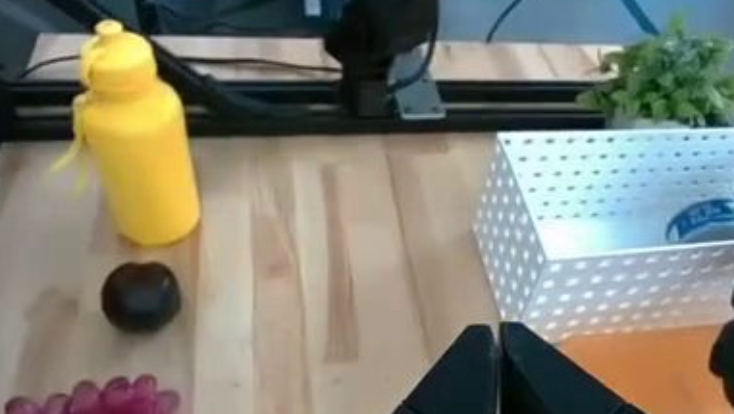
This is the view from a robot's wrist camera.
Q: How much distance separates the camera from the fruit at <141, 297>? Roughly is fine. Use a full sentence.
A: The range from the camera to the fruit at <141, 297> is 19 in.
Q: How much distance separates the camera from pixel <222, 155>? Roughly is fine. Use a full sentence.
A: The range from the camera to pixel <222, 155> is 26 in.
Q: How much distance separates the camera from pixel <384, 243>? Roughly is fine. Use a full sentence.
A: The range from the camera to pixel <384, 243> is 24 in.
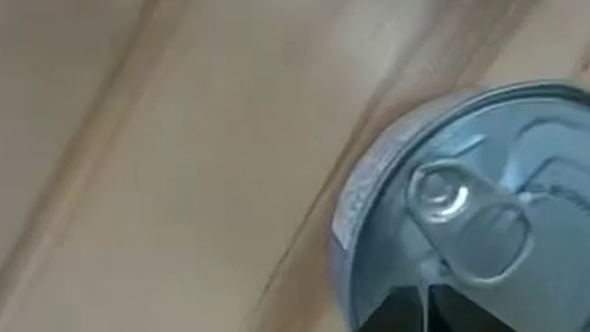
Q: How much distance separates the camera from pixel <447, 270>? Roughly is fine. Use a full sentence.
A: The range from the camera to pixel <447, 270> is 5 in.
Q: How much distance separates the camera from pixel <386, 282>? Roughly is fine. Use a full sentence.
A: The range from the camera to pixel <386, 282> is 5 in.
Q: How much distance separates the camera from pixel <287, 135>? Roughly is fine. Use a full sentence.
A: The range from the camera to pixel <287, 135> is 6 in.
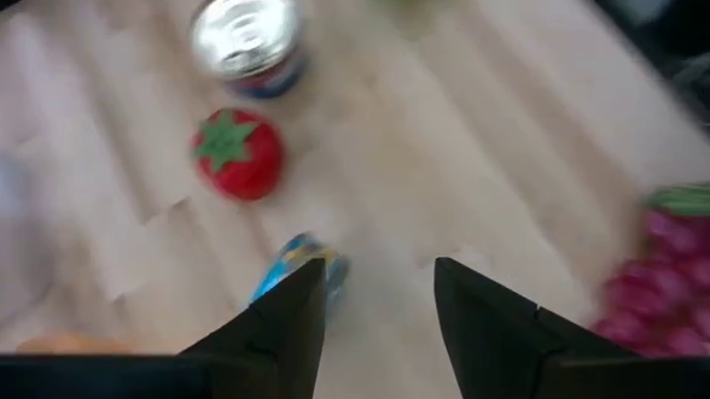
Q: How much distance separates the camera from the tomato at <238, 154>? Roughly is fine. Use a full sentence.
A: The range from the camera to the tomato at <238, 154> is 10 in.
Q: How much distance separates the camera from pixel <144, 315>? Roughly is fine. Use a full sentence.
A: The range from the camera to pixel <144, 315> is 12 in.
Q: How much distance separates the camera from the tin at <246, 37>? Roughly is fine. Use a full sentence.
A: The range from the camera to the tin at <246, 37> is 12 in.
